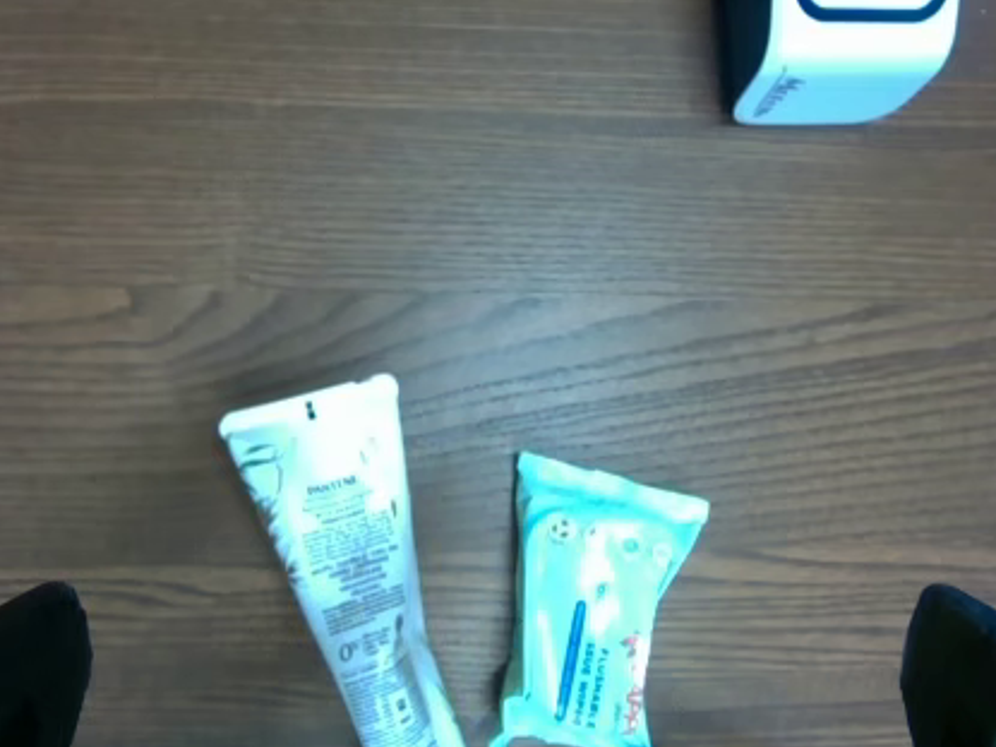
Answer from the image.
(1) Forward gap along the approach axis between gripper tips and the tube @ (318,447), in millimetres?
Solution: around 208 mm
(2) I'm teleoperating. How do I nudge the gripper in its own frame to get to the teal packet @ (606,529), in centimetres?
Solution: 5.5 cm to the right, then 14.9 cm down, then 20.4 cm forward
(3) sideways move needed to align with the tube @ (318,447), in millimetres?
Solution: 69 mm to the left
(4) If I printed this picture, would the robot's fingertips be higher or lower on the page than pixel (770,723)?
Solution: higher
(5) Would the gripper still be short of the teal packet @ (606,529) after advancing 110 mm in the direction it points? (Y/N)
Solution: Y
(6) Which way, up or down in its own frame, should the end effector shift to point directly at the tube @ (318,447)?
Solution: down
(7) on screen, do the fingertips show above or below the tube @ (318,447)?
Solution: below
